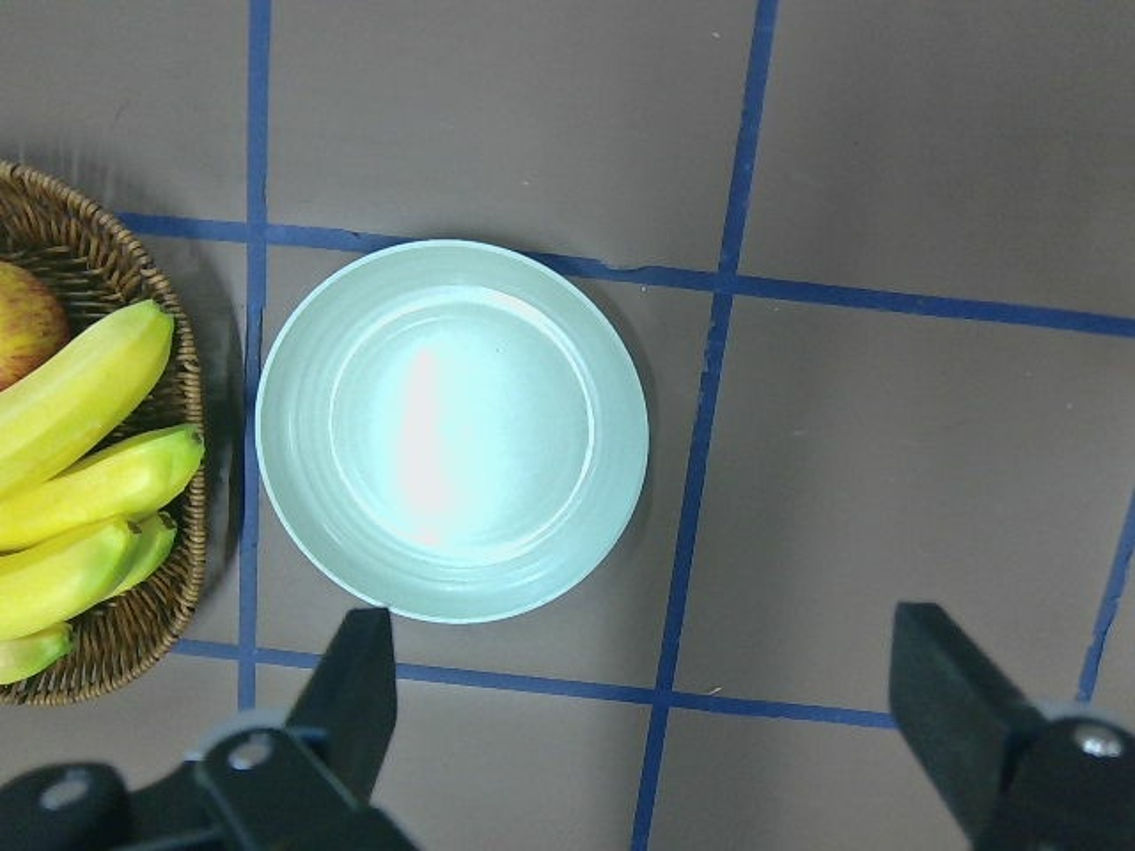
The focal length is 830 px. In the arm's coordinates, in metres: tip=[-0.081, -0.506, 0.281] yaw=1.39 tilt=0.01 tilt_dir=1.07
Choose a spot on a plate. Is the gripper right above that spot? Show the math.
Plate: at (454, 435)
Where the gripper would land: (613, 391)
Offset right in the picture ~ -0.083 m
Offset up in the picture ~ -0.024 m
Picture right, in the arm's axes = (cos(yaw), sin(yaw)) = (cos(1.39), sin(1.39)) = (0.180, 0.984)
Picture up, in the arm's axes = (-sin(yaw), cos(yaw)) = (-0.984, 0.180)
Move = offset right * picture right + offset up * picture up = -0.083 * (0.180, 0.984) + (-0.024) * (-0.984, 0.180) = (0.009, -0.086) m
New position = tip + move = (-0.081, -0.506) + (0.009, -0.086) = (-0.072, -0.592) m
Distance to move = sqrt(0.009**2 + (-0.086)**2) = 0.086 m
Lined up (within 0.02 m)? 0.086 >= 0.02, so no
